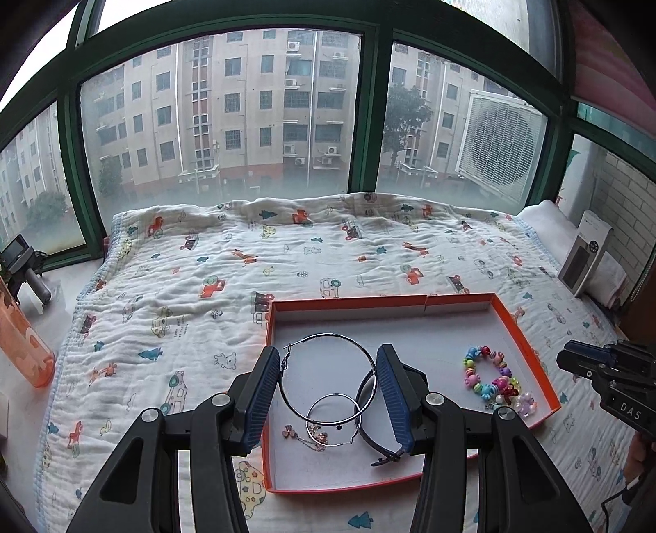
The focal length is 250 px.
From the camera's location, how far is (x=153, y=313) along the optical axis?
10.62 inches

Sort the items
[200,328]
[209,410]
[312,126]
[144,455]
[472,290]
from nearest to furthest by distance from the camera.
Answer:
1. [144,455]
2. [209,410]
3. [200,328]
4. [472,290]
5. [312,126]

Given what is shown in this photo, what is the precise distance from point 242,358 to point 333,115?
42.7cm

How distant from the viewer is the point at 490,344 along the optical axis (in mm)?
268

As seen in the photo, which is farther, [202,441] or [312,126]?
[312,126]

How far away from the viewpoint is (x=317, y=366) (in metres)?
0.243

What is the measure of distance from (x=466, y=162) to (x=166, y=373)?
0.706 metres

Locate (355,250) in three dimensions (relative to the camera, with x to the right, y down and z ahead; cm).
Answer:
(4.3, -5.5, 39.6)

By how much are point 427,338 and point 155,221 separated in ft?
1.609

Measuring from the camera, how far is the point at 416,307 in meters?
0.297

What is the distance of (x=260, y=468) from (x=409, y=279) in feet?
1.004

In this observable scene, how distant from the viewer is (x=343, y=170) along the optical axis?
0.466 m

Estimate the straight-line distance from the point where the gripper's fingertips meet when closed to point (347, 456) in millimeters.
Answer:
118

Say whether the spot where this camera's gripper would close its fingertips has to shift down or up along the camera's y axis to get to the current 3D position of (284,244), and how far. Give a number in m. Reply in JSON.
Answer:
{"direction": "up", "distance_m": 0.099}

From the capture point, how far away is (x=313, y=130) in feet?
1.325

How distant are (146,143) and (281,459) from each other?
540mm

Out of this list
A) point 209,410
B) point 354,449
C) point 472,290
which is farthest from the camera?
point 472,290

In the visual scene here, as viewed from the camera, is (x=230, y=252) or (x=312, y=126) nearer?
(x=230, y=252)

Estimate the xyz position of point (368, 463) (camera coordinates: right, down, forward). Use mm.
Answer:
(33, 148, 170)

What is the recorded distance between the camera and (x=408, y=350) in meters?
0.262

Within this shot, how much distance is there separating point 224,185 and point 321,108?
23.5cm

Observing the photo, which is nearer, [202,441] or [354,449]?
[202,441]

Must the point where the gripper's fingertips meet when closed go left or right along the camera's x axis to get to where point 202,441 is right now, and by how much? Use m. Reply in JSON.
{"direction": "left", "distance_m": 0.035}

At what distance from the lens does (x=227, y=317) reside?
0.280m

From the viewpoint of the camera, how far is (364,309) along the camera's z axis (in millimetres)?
288

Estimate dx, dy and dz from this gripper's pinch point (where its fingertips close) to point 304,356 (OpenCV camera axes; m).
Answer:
(-0.024, 0.038, 0.120)

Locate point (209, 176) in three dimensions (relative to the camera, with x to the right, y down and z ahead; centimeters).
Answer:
(-22.9, -21.0, 41.3)
